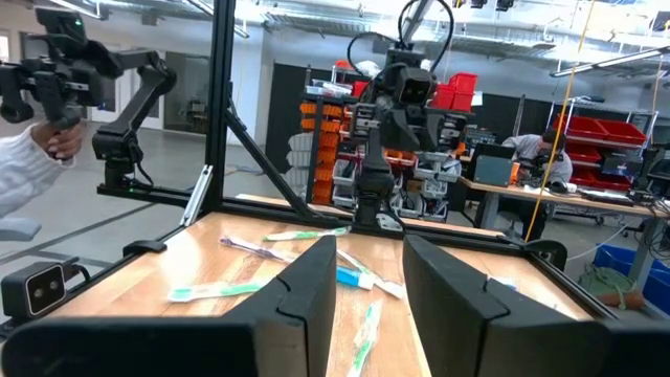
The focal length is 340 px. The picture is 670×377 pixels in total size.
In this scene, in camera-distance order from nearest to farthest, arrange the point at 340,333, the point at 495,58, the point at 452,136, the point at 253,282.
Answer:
the point at 340,333 → the point at 253,282 → the point at 452,136 → the point at 495,58

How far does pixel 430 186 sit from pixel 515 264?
1.657 m

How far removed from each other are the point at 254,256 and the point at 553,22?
16.366 ft

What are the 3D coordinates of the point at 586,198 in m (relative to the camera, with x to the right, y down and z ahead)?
(1.668, 0.049, 2.229)

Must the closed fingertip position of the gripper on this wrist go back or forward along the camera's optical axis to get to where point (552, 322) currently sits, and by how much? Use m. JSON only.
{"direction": "back", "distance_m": 0.054}

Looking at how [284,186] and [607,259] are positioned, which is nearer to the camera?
[284,186]

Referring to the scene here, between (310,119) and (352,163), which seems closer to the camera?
(352,163)

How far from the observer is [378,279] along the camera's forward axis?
21.95 inches

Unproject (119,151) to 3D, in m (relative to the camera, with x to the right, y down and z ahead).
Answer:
(-0.515, -0.095, 0.798)

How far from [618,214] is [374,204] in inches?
88.72

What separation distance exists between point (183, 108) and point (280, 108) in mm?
1505

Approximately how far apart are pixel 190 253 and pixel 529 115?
492.4cm

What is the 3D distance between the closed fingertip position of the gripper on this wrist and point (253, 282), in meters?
0.425

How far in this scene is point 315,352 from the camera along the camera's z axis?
6.8cm

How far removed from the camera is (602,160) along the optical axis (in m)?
3.761

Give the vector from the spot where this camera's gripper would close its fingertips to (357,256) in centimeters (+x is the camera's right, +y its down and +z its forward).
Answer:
(3.0, 10.5, 53.5)

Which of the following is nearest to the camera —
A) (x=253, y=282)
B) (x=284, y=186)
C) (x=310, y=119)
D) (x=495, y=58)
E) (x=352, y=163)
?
(x=253, y=282)

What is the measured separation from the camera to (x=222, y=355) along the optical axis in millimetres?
35

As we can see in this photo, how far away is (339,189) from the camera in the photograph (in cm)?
248.0

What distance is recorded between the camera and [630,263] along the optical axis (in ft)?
8.824

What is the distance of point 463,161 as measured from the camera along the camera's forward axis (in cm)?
242.2

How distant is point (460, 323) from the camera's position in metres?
0.067

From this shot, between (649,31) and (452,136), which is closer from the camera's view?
(452,136)

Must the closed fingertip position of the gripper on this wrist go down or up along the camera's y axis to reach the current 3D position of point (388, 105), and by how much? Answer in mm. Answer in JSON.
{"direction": "up", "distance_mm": 155}

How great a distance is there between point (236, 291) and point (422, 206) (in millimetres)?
2021

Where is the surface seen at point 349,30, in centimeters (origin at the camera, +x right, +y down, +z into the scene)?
(18.5, -230.8, 485.2)

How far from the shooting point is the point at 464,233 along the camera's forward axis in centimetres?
81.8
